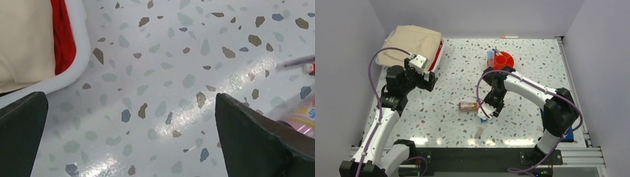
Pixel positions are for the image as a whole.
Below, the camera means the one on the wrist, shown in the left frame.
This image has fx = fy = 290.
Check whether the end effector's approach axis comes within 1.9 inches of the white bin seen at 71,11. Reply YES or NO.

NO

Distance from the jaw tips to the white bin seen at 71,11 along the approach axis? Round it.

6 inches

